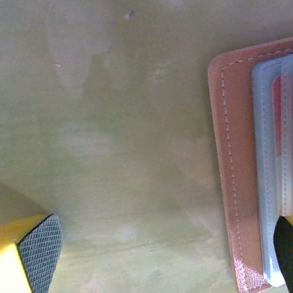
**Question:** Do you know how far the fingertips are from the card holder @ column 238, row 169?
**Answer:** Estimated at 2.8 centimetres.

